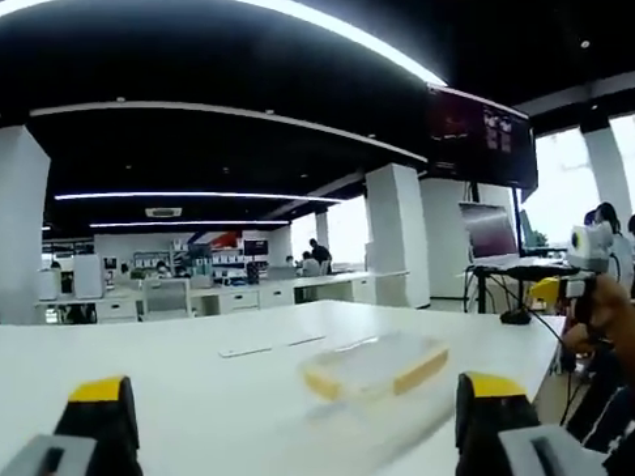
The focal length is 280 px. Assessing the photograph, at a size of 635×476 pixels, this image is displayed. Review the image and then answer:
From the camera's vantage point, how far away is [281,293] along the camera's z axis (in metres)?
2.72

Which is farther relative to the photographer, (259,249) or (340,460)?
(259,249)

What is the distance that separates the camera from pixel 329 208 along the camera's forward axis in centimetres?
640.4

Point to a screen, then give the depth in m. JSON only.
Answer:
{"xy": [494, 230], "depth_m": 0.951}

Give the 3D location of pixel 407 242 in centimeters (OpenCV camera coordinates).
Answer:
(146.9, 6.4, 436.2)

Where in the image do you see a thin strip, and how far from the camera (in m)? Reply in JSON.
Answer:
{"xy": [261, 348], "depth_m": 0.644}

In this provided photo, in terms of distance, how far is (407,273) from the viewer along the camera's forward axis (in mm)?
4131

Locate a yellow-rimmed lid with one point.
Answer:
(376, 366)

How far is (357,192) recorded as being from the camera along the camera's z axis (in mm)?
5917

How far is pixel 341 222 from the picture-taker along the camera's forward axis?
6147 mm

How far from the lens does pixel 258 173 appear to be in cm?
478.5

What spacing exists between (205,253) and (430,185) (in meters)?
5.00

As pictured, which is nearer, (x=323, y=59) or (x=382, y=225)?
(x=323, y=59)

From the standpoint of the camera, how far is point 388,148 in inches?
161.60

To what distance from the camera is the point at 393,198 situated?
14.706 ft

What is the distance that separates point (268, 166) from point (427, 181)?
10.375 ft

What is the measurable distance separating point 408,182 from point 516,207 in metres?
3.34

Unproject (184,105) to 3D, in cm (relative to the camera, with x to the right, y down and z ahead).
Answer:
(-136.1, -142.5, 242.3)

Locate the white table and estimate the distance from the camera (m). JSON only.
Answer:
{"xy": [196, 391], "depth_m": 0.379}

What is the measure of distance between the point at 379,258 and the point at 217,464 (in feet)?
15.43

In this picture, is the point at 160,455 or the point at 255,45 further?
the point at 255,45
